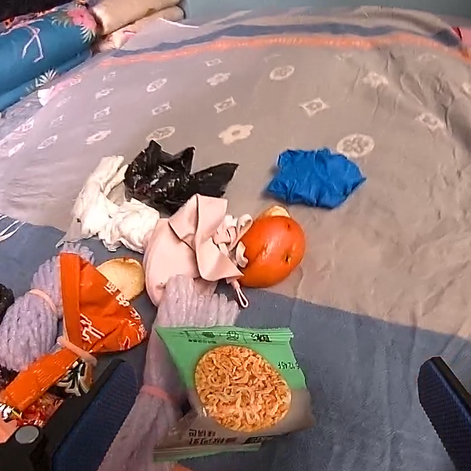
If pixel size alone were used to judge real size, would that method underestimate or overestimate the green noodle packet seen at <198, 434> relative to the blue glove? overestimate
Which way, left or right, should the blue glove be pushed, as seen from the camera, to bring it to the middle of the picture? left
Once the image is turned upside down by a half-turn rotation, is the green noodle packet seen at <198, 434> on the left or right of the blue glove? right
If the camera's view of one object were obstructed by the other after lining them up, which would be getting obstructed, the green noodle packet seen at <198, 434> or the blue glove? the blue glove
